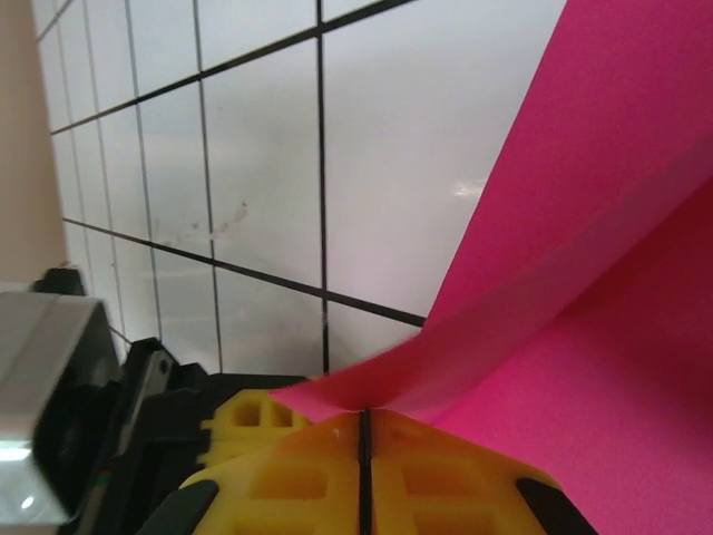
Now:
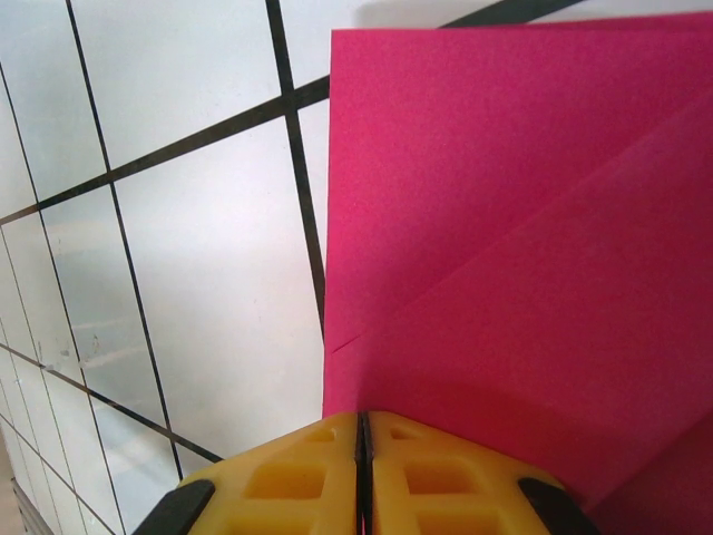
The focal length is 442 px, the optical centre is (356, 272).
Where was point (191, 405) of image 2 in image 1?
[366, 258]
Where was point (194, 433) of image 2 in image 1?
[361, 287]
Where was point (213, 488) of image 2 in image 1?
on the gripper
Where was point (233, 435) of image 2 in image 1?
[419, 282]
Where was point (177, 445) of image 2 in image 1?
[331, 303]
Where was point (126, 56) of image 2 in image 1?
out of view
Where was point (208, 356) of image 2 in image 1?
[410, 202]
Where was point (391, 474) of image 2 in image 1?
on the gripper
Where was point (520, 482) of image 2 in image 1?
on the gripper
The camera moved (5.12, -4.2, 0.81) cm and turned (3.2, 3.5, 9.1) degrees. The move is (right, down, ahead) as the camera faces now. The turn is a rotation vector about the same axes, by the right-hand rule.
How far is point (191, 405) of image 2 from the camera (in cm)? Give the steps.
Same point in image 1: (366, 258)
Lens distortion: small
Without the rotation = (366, 258) rotated by (-3.2, -3.5, -9.1) degrees = (339, 283)
Shift in x = 339 − 191 = 148 px
Pixels from centre = 339 − 356 = -17 px
Depth = (focal length × move right − pixels from centre × move ahead) ÷ shift = (442 × 5.12 − (-17) × 0.81) ÷ 148 = (2263.04 − (-13.77)) ÷ 148 = 2276.81 ÷ 148 = 15.4 cm
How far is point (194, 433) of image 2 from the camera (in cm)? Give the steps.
Same point in image 1: (361, 287)
Lens distortion: small
Without the rotation = (361, 287) rotated by (-3.2, -3.5, -9.1) degrees = (338, 313)
Shift in x = 338 − 194 = 144 px
Pixels from centre = 338 − 356 = -18 px
Depth = (focal length × move right − pixels from centre × move ahead) ÷ shift = (442 × 5.12 − (-18) × 0.81) ÷ 144 = (2263.04 − (-14.58)) ÷ 144 = 2277.62 ÷ 144 = 15.8 cm
